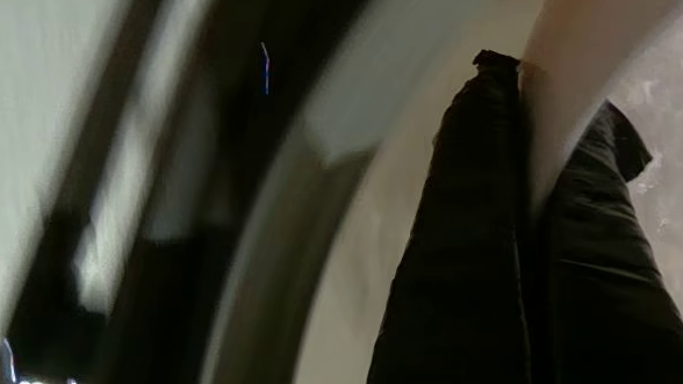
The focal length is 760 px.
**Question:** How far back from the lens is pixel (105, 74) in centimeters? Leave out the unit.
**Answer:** 22.8

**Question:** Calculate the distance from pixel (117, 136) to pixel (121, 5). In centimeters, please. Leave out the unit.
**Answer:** 3.8

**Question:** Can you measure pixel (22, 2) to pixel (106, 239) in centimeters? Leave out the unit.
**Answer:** 7.0

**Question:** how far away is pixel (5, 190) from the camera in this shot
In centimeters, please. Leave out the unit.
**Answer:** 22.2

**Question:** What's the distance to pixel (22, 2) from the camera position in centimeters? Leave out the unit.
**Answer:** 22.1

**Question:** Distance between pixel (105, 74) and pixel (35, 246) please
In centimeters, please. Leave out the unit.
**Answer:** 5.2

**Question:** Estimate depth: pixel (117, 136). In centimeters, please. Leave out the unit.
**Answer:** 22.9

